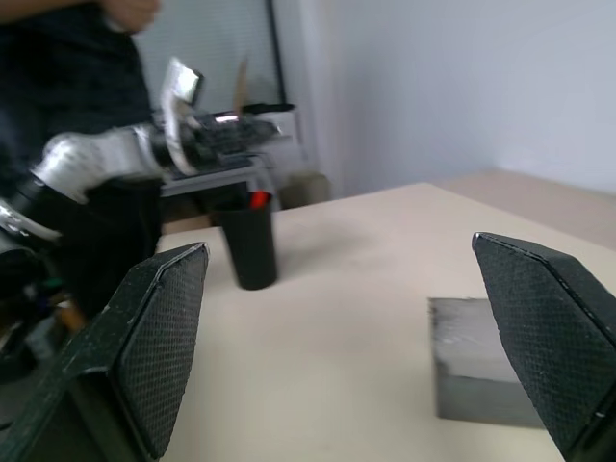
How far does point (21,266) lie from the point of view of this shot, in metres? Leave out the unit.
0.376

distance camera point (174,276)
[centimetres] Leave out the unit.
7.4

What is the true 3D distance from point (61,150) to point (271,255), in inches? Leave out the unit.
10.4

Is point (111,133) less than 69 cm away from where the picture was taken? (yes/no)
Yes.

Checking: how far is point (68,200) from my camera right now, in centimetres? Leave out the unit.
38.6

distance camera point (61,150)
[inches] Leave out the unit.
14.6

